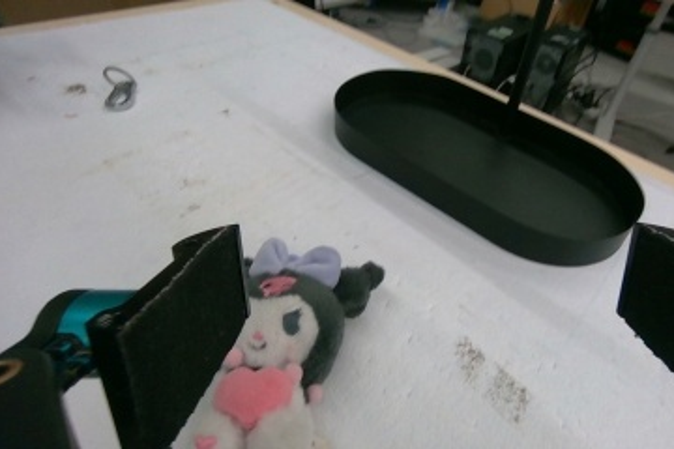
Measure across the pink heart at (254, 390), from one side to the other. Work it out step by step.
True size: about 2.2 cm
Opposite edges: (240, 369), (270, 412)
Size in the image = sqrt((270 - 240)^2 + (412 - 369)^2) = 52 px
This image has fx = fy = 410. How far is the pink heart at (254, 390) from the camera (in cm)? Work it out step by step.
Depth = focal length * true size / size in the image = 410 * 2.2 / 52 = 17.3 cm
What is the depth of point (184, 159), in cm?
34.5
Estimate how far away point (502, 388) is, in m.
0.23
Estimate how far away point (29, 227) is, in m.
0.28
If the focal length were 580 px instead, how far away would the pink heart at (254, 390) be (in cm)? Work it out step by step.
Depth = focal length * true size / size in the image = 580 * 2.2 / 52 = 24.5 cm
